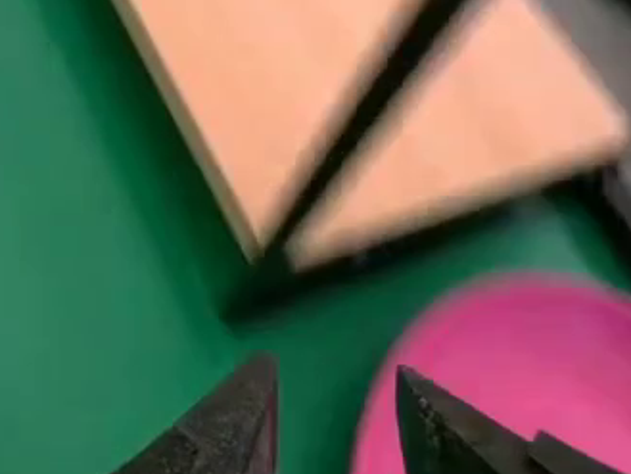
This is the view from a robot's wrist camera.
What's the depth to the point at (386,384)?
Looks like 214 mm.
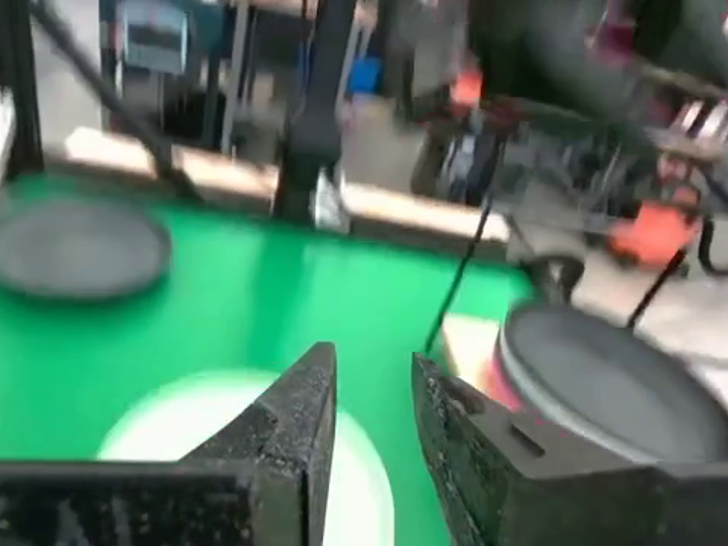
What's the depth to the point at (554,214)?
Looks like 3389 mm.
